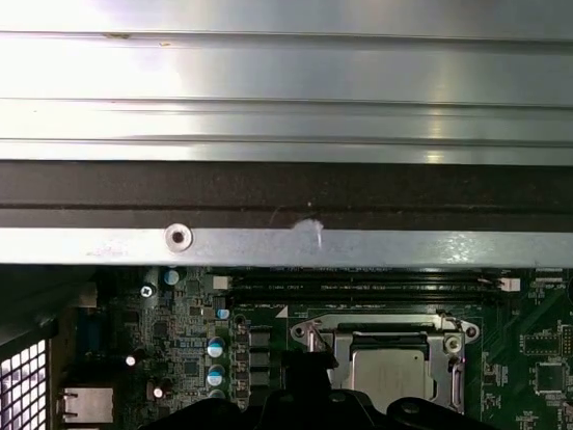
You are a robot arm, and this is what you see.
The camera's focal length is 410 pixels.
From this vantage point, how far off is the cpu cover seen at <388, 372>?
21.7 cm
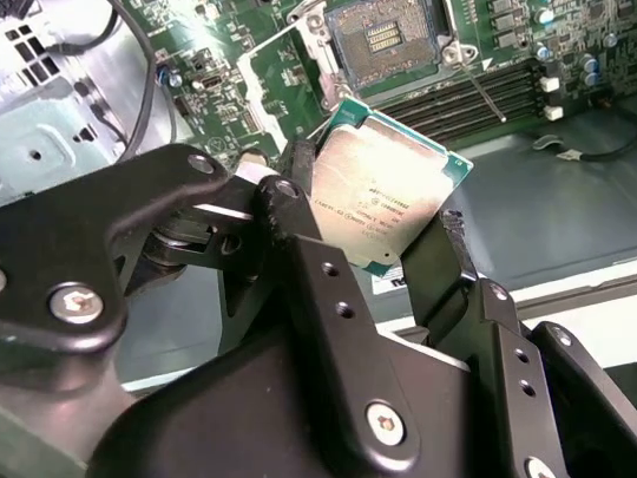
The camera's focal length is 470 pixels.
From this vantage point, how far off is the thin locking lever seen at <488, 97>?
29.4 cm
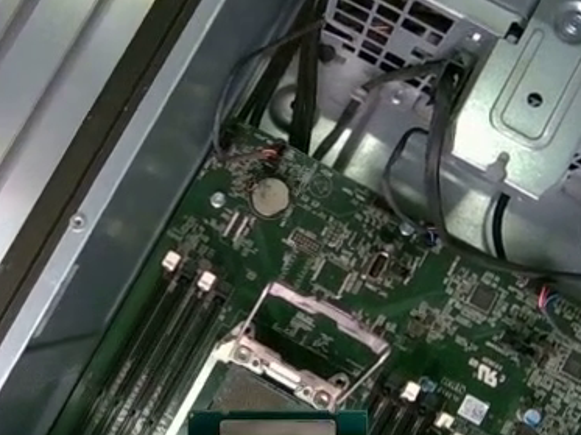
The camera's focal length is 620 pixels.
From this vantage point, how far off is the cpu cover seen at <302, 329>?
32.1 cm
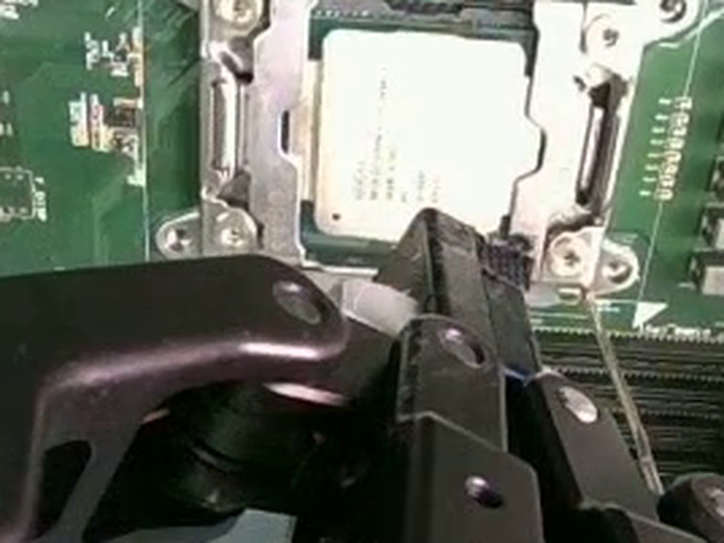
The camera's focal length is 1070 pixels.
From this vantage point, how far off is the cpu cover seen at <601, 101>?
21.2 cm
